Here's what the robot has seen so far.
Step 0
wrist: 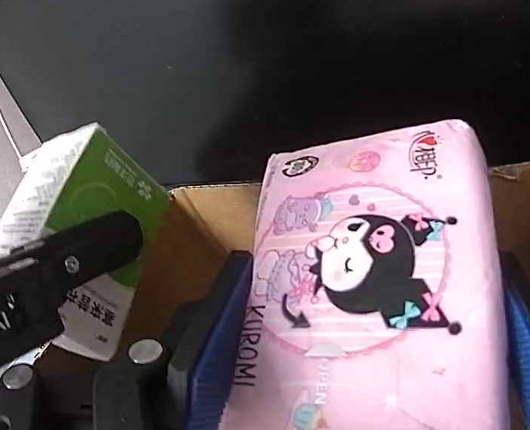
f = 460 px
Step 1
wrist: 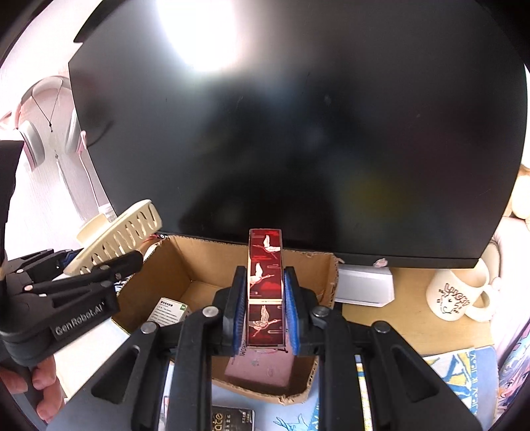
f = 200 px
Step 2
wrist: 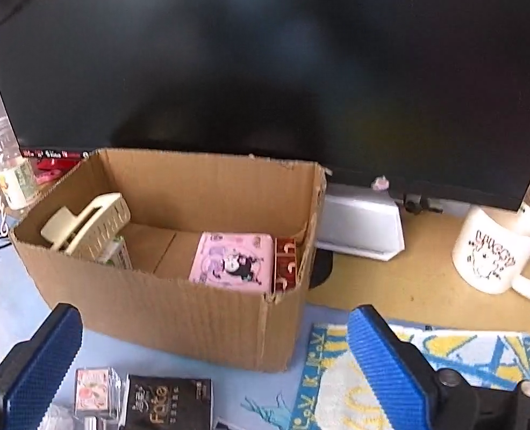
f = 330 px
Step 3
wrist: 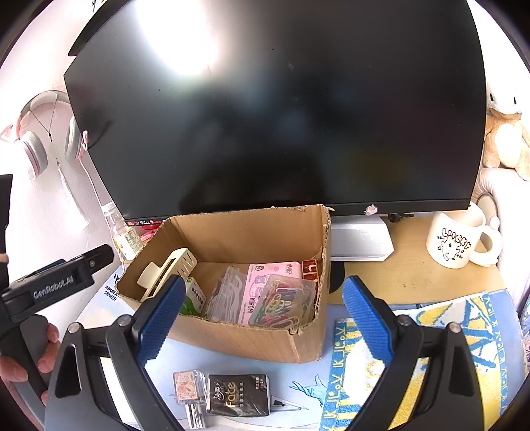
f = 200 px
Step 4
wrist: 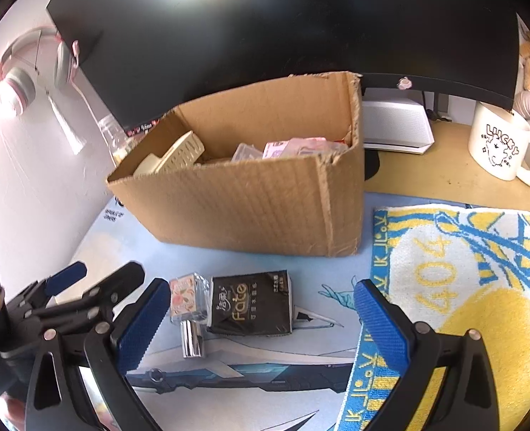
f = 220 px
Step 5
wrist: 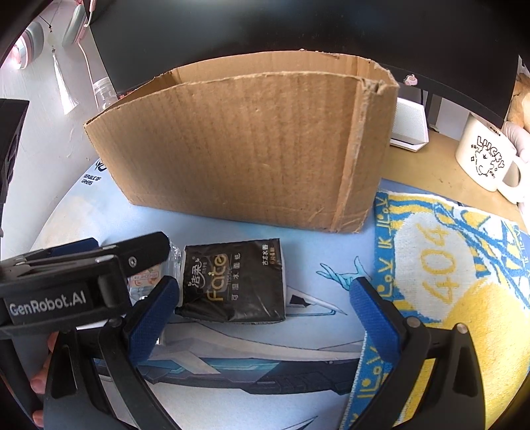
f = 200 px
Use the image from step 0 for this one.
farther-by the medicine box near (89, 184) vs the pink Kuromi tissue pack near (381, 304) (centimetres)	7
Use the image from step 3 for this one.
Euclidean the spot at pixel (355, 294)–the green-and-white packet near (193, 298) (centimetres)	22
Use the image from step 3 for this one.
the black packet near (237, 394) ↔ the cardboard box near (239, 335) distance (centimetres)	8
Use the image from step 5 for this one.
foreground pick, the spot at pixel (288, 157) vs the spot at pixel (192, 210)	spot at pixel (288, 157)
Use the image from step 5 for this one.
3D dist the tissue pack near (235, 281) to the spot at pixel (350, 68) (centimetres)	22
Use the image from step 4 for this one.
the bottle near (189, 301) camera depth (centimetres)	16
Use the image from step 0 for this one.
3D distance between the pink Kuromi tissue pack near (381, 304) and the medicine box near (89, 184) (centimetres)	11
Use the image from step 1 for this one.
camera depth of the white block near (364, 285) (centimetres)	24
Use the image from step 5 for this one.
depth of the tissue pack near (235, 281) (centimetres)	11
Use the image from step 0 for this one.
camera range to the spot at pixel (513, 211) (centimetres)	18
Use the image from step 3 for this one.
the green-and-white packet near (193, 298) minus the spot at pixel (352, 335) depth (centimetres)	6
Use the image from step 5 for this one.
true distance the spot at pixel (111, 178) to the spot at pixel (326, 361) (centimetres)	34
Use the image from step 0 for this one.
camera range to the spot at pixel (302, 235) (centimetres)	12
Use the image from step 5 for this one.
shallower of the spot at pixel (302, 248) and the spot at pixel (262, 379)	spot at pixel (262, 379)
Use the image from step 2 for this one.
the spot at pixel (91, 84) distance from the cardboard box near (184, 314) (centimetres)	24
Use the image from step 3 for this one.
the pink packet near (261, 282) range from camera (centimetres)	23
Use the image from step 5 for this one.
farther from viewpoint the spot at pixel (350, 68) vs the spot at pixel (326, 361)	spot at pixel (350, 68)
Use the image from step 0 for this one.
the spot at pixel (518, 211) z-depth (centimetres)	18
